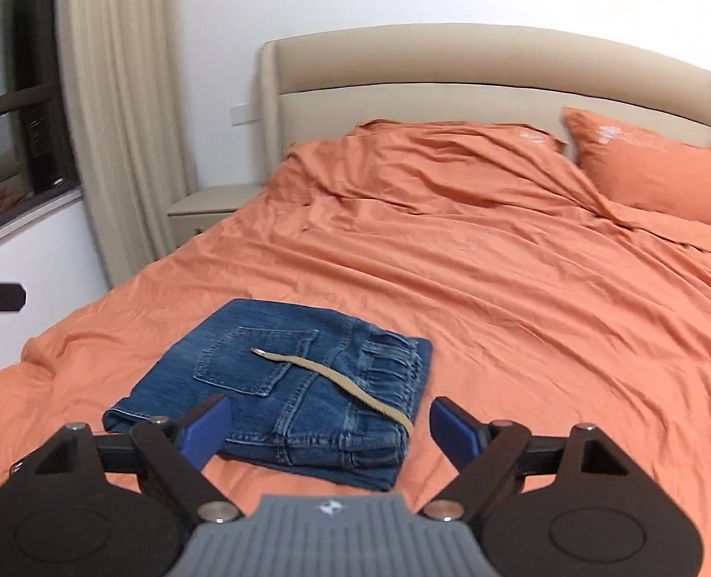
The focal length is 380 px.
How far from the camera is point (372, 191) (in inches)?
39.54

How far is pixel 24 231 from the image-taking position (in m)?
0.970

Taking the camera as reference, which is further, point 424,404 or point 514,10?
point 514,10

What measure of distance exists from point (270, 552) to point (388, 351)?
38.6 centimetres

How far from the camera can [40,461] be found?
0.056 m

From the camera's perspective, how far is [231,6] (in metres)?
1.278

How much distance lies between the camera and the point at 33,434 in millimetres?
350

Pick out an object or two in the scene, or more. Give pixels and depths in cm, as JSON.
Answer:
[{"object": "folded jeans", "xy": [281, 392], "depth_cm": 37.7}, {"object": "tan drawstring", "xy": [337, 380], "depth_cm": 38.2}, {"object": "orange bedspread", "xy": [515, 323], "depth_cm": 51.9}]

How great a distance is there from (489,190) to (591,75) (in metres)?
0.712

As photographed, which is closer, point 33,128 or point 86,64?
point 86,64

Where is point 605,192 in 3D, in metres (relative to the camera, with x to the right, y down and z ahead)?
(0.760, -0.300, 0.959)

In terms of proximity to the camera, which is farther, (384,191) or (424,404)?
(384,191)

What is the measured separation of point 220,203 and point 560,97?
1.364m

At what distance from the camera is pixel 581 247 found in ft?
2.374

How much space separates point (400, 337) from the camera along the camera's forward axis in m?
0.441

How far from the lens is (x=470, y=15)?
1.092m

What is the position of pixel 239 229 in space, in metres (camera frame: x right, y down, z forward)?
(-0.291, -0.150, 0.929)

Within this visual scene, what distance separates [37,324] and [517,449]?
153.0cm
